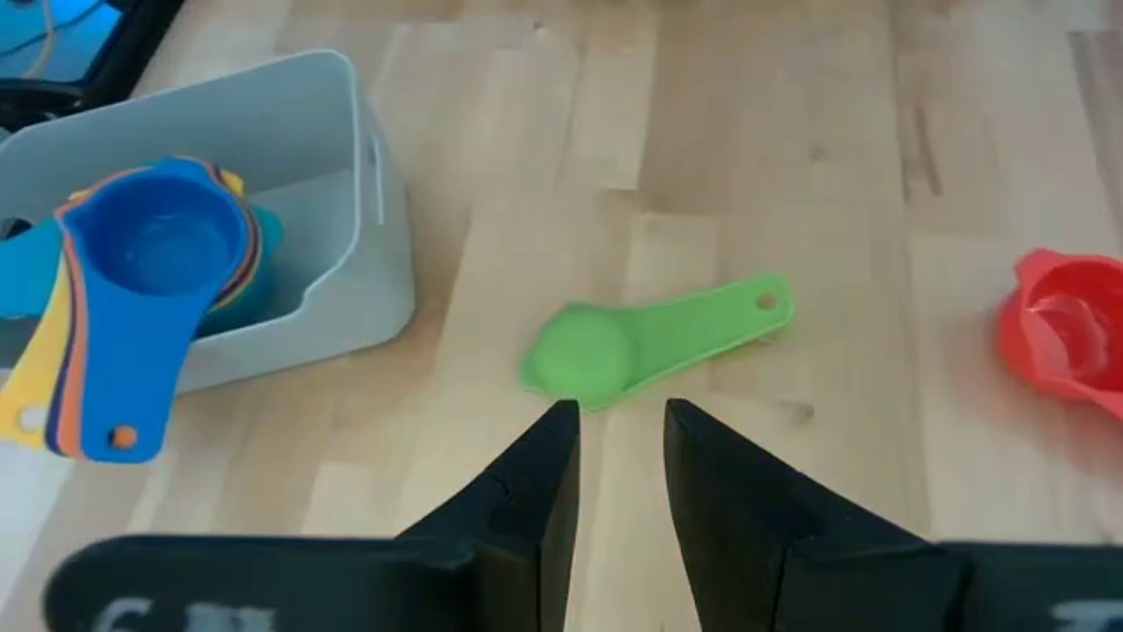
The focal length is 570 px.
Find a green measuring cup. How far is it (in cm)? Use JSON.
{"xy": [648, 343], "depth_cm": 28.3}
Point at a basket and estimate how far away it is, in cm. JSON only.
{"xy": [383, 264], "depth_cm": 26.3}
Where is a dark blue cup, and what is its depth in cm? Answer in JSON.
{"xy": [150, 255], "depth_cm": 27.2}
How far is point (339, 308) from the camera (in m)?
0.26
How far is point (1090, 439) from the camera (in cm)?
24.1
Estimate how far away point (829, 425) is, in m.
0.26
